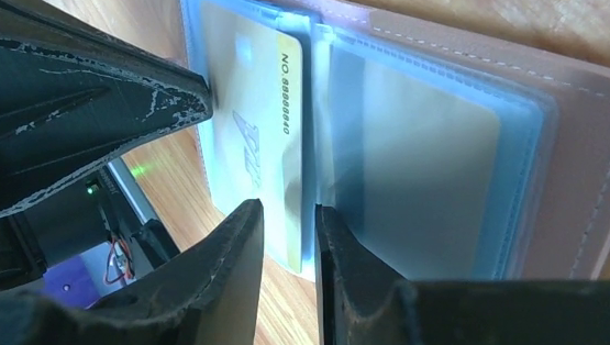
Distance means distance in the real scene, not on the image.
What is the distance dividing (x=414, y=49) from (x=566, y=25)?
0.095ft

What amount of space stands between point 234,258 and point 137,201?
0.282m

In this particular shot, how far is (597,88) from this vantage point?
0.076 metres

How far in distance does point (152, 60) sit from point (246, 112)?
0.119ft

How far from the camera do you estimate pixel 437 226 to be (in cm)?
11.0

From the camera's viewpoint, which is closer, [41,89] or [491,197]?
[491,197]

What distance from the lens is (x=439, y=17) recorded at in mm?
98

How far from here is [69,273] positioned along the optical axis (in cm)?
71.8

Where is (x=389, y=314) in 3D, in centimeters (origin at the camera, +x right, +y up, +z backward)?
(0.7, -1.2, -3.9)

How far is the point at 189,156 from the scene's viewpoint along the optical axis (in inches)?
9.32

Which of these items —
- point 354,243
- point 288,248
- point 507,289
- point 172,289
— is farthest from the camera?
point 288,248

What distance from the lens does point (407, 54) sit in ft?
0.324

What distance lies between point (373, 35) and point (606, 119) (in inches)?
1.99

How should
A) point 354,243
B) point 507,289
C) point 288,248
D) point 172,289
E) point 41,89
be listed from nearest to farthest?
point 507,289
point 172,289
point 354,243
point 41,89
point 288,248

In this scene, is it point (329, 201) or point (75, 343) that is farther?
point (329, 201)

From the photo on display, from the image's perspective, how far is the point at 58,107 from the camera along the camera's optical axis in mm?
141

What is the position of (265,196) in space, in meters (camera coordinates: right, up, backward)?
(-0.014, -0.008, -0.167)

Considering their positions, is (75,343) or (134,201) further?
(134,201)

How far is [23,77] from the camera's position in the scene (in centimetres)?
13.4

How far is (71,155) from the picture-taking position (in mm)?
157

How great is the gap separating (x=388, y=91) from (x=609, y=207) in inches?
1.92

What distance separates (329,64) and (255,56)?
0.094 ft

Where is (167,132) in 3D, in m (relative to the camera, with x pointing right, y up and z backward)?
(-0.048, 0.014, -0.165)
